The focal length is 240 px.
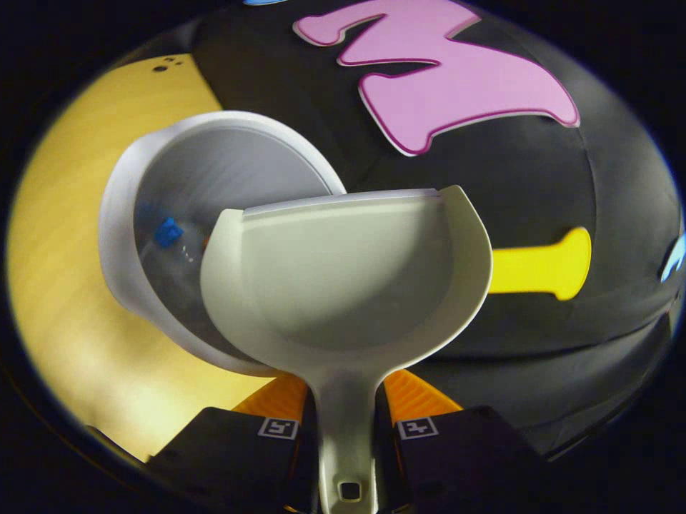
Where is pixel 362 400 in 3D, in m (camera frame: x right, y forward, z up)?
(0.009, 0.087, -0.076)

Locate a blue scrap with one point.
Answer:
(168, 232)

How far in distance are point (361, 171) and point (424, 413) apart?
1.351ft

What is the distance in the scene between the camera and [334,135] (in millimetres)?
368

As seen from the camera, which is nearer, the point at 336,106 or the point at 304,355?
the point at 304,355

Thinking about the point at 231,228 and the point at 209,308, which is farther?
the point at 231,228

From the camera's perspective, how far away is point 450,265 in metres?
0.153

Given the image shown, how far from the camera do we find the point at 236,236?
0.169 meters

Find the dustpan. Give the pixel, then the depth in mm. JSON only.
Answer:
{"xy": [345, 278], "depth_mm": 158}

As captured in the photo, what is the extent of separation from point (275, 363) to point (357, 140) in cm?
39.5

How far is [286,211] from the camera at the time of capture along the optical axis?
0.175m

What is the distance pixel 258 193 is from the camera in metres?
0.203

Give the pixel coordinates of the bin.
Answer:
(124, 186)

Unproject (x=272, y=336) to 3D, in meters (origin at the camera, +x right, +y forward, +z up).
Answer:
(-0.047, 0.138, -0.060)

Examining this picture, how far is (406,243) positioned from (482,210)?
0.257 metres

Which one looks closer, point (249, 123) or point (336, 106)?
point (249, 123)

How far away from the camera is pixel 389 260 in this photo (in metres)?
0.160

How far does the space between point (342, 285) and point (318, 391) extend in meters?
0.083

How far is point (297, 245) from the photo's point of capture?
16.8cm

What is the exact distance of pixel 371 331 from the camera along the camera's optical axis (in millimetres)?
141
